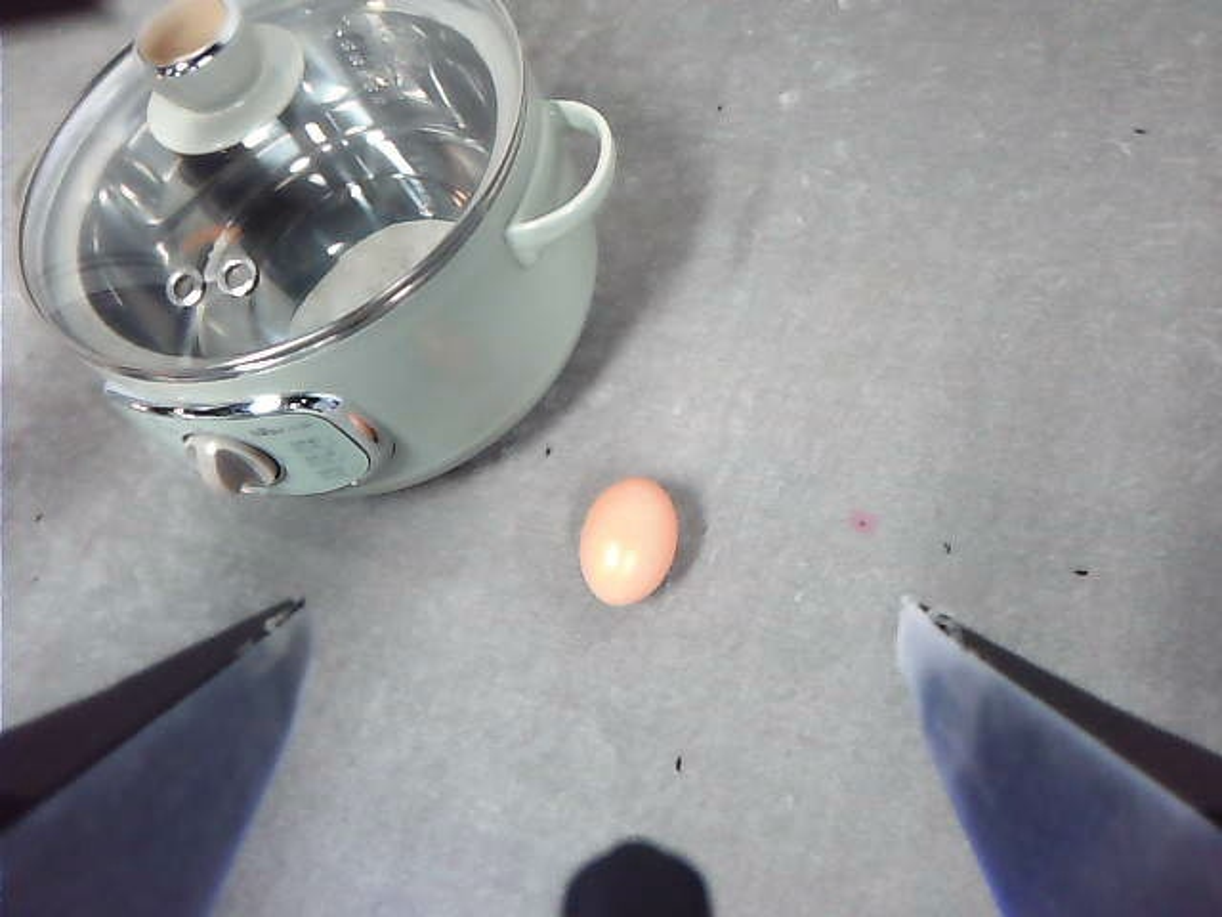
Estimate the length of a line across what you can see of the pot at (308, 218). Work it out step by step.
Real size ~ 25.3 cm
Edges: (21, 247), (594, 247)
Size in pixels = 594 - 21 = 573 px
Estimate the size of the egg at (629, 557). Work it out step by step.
Real size ~ 5.6 cm
Edges: (629, 478), (629, 602)
Size in pixels = 602 - 478 = 124 px
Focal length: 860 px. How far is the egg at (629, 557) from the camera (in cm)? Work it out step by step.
Depth = focal length * real size / size in pixels = 860 * 5.6 / 124 = 38.8 cm
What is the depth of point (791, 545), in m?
0.39
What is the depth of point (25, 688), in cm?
44.5
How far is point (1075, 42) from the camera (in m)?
0.47
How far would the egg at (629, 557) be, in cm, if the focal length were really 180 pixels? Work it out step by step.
Depth = focal length * real size / size in pixels = 180 * 5.6 / 124 = 8.1 cm
